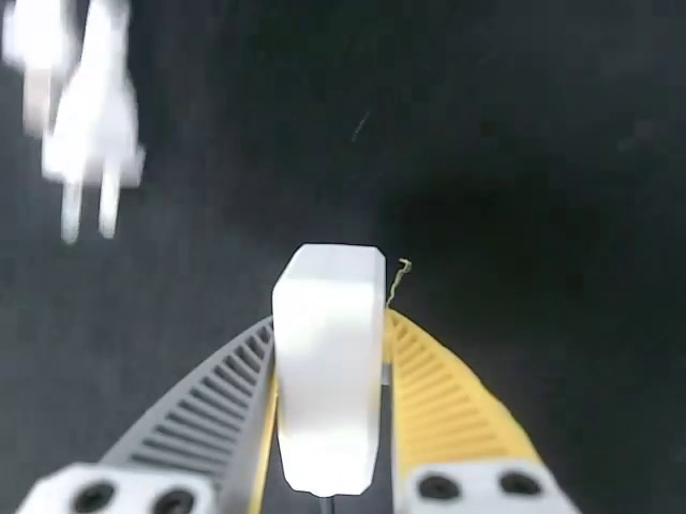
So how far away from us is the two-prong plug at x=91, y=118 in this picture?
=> About 13.9cm
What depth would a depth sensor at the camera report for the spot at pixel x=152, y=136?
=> About 15.2cm
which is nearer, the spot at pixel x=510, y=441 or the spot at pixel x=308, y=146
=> The spot at pixel x=510, y=441
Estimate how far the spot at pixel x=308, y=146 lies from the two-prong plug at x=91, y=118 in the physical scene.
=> About 6.2cm
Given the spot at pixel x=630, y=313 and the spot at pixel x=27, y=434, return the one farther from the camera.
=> The spot at pixel x=27, y=434
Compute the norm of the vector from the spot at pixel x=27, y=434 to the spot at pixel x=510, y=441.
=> About 18.3cm
